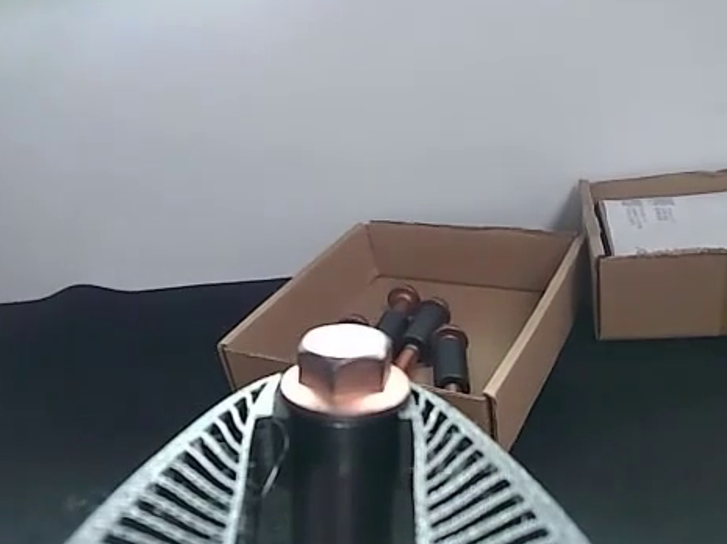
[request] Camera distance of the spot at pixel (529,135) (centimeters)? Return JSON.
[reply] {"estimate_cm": 45.7}
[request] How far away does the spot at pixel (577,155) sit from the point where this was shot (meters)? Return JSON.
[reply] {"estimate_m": 0.458}
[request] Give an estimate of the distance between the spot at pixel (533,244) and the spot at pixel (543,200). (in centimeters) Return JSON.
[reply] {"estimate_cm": 5.4}
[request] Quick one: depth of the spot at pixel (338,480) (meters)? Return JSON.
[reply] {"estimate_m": 0.121}
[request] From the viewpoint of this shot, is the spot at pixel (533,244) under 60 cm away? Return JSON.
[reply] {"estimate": true}
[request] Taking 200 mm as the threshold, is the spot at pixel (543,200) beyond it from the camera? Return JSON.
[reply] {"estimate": true}
